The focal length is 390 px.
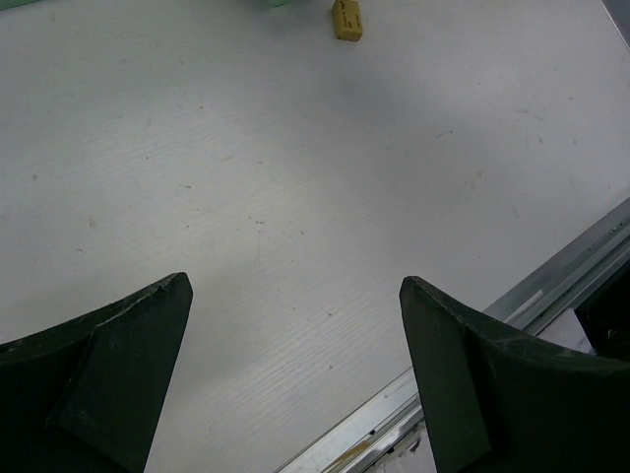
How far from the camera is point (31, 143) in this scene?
249 millimetres

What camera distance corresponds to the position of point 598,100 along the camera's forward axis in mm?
450

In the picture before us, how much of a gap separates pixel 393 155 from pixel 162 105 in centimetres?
19.2

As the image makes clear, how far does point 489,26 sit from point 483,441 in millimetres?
462

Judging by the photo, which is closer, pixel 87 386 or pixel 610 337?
pixel 87 386

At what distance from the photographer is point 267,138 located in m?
0.304

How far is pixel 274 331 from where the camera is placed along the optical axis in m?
0.275

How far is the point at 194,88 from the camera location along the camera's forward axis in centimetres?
29.3

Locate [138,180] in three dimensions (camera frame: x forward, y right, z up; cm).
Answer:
(26.6, -11.7, 4.1)

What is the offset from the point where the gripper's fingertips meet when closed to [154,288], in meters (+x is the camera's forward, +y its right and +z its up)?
(-0.026, -0.044, 0.001)

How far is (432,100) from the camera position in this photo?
1.204 feet

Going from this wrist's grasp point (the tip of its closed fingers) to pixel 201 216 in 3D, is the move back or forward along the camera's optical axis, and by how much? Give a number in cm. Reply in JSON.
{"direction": "forward", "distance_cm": 12.5}

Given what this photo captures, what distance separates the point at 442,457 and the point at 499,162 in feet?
1.125

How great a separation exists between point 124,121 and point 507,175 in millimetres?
344

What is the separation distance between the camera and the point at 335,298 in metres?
0.295

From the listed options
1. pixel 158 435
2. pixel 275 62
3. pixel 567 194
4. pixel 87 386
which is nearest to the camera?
pixel 87 386

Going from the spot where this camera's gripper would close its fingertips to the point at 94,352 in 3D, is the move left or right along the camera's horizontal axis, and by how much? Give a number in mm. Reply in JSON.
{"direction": "left", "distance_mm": 42}

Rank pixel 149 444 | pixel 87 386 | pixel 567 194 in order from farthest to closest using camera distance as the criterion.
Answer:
pixel 567 194, pixel 149 444, pixel 87 386

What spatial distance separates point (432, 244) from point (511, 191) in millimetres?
113

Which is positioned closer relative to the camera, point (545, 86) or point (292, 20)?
point (292, 20)

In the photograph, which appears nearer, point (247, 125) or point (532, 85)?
point (247, 125)

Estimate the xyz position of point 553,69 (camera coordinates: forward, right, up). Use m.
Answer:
(0.435, 0.280, 0.194)

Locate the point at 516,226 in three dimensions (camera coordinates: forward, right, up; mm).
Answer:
(369, 201, 13)

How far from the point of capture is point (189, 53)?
297mm

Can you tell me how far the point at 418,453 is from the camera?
288 mm

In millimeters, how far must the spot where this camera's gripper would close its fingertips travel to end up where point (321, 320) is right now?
146

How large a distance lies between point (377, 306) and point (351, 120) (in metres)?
0.159
